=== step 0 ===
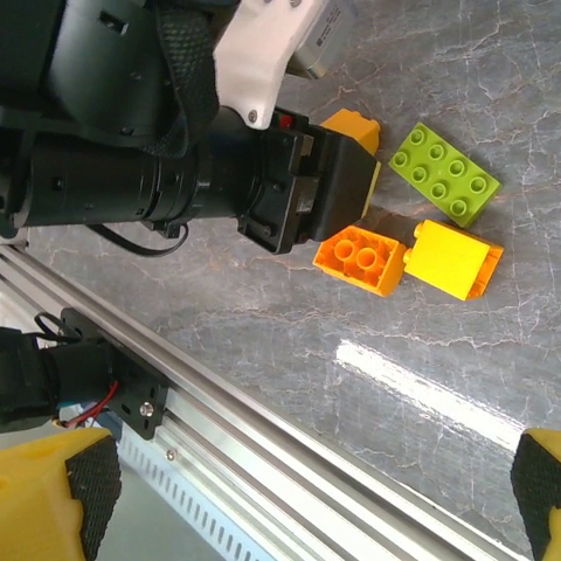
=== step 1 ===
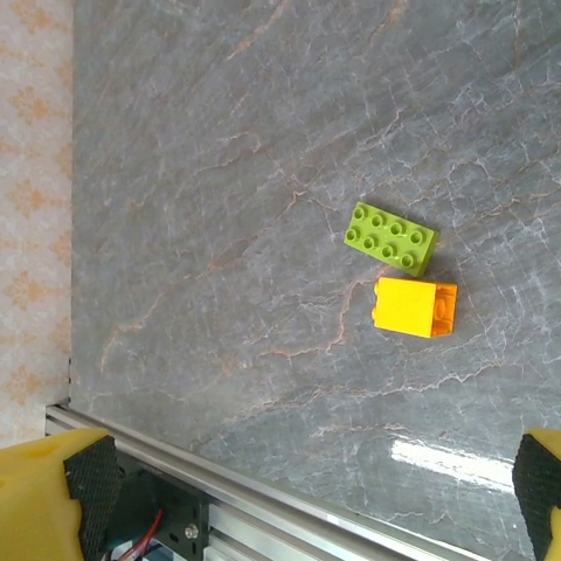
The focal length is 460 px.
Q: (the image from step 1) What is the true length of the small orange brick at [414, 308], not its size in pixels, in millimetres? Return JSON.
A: {"answer_mm": 49}
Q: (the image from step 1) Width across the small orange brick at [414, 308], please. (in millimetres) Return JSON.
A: {"answer_mm": 32}
